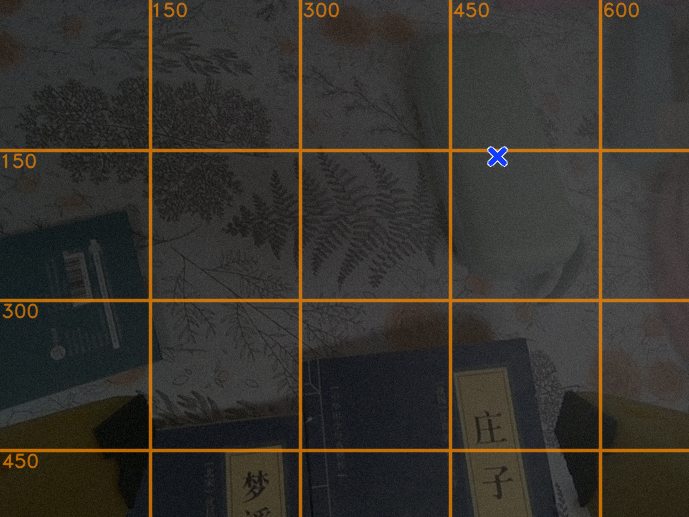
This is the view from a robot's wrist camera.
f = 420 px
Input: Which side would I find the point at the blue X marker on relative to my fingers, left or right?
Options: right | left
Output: right
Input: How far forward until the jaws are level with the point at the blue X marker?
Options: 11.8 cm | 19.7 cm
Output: 19.7 cm
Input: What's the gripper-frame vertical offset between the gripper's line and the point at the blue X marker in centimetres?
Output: up by 1.5 cm
